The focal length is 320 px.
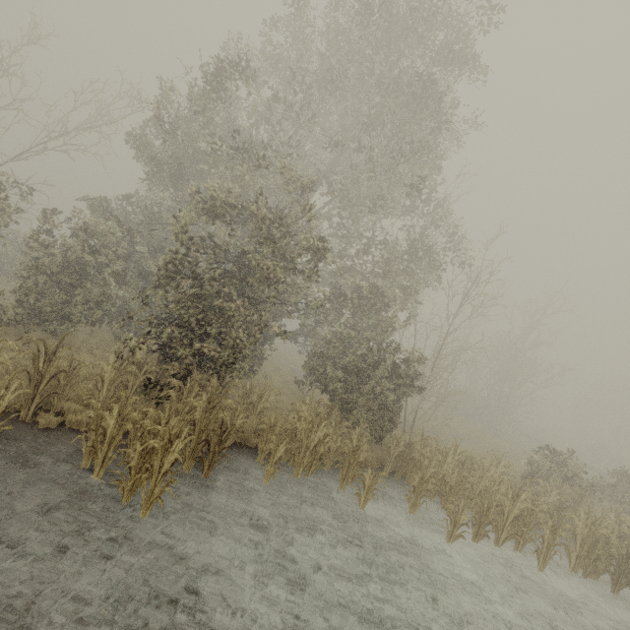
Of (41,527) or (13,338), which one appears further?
(13,338)

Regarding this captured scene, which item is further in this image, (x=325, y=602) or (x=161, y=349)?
(x=161, y=349)

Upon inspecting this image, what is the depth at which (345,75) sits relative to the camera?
11234 millimetres

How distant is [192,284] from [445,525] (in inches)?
383

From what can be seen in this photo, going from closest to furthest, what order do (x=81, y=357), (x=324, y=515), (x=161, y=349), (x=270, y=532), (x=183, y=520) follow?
(x=183, y=520) < (x=270, y=532) < (x=324, y=515) < (x=161, y=349) < (x=81, y=357)

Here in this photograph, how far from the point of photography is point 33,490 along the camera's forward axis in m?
4.97

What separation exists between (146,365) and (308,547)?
5.61 m

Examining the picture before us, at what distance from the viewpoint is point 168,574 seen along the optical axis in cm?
444

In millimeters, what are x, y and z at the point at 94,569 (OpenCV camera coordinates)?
(-2881, 3332, 4125)

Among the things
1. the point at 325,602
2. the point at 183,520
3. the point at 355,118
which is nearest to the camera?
the point at 325,602

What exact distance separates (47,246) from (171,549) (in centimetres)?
1091

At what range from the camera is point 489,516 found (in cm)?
816

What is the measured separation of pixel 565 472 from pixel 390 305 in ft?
32.4

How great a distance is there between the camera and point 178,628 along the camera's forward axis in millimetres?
3812

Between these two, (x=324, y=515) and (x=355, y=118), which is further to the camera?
(x=355, y=118)

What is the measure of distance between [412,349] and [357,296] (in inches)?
121

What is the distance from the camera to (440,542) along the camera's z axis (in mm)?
7891

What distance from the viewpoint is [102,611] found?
3.69 m

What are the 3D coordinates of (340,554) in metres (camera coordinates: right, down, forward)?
(0.49, 4.67, 6.13)

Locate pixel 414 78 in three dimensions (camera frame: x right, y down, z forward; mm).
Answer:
(4624, -10956, 14578)

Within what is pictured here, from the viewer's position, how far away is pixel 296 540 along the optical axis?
6062mm

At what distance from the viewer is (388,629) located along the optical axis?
4883 millimetres

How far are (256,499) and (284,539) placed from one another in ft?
3.81
